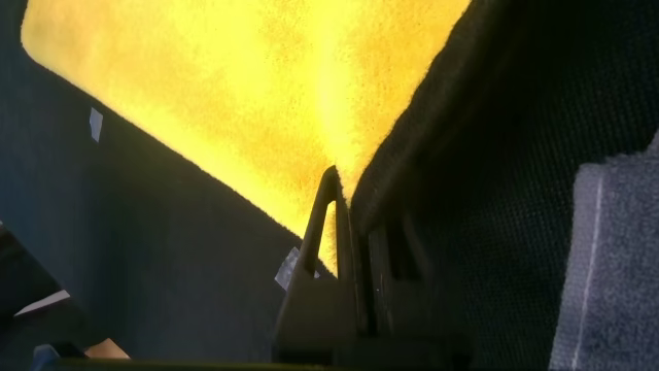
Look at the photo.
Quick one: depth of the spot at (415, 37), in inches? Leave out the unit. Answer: 4.5
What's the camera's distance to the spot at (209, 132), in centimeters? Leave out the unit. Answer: 17.2
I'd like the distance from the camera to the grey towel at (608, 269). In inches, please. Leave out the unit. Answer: 3.3
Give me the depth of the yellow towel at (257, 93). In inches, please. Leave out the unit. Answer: 6.1
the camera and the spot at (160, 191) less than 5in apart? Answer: no
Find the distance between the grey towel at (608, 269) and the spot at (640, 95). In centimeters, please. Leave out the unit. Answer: 5.0
